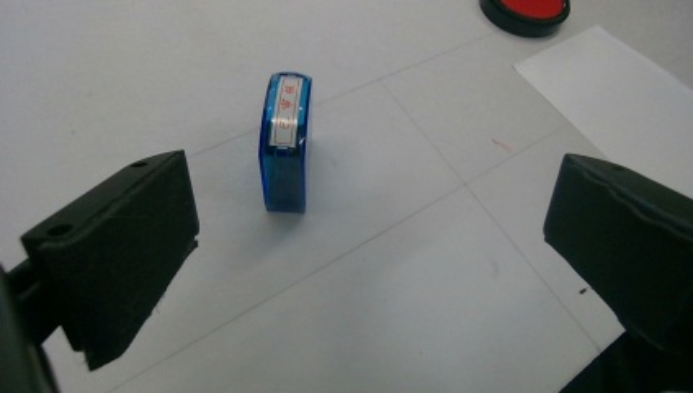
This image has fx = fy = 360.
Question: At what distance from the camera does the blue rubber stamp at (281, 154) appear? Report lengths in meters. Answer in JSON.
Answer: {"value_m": 0.144}

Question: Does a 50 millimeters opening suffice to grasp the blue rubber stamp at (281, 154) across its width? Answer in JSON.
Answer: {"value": true}

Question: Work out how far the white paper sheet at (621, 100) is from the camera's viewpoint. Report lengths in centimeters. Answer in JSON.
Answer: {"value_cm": 25.3}

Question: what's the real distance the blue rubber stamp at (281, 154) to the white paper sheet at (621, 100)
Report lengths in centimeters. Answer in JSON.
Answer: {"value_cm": 25.5}

